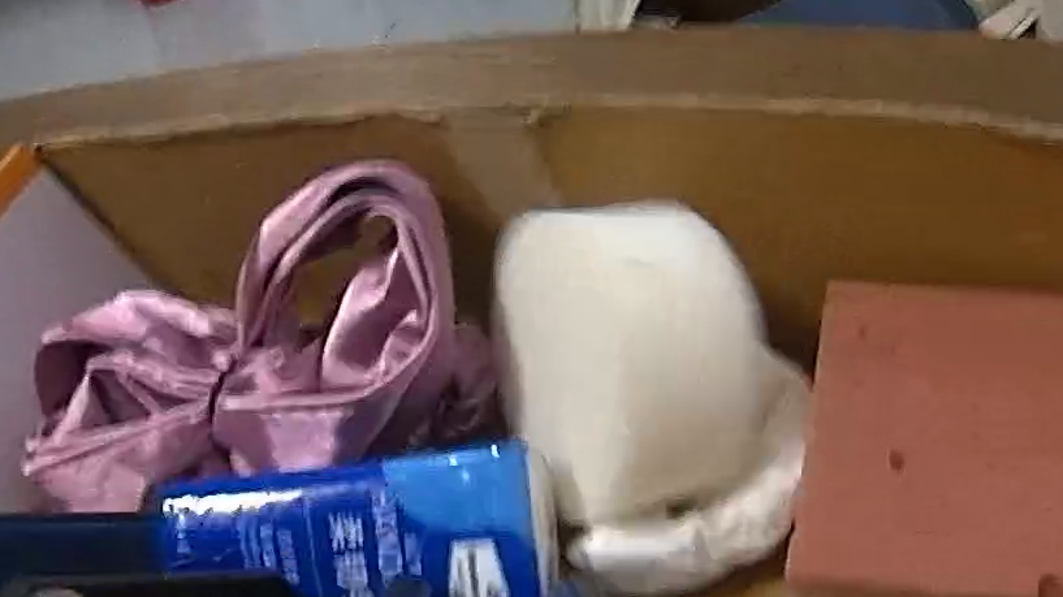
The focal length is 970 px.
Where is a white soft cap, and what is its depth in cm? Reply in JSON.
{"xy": [632, 373], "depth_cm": 16.6}
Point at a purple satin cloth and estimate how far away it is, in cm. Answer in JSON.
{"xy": [281, 373], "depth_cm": 20.3}
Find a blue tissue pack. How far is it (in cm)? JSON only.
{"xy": [387, 528], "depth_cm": 17.5}
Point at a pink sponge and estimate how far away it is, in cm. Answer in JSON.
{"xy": [1035, 462], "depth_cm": 15.2}
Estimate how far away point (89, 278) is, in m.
0.265
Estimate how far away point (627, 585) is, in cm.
17.7
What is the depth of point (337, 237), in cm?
19.7
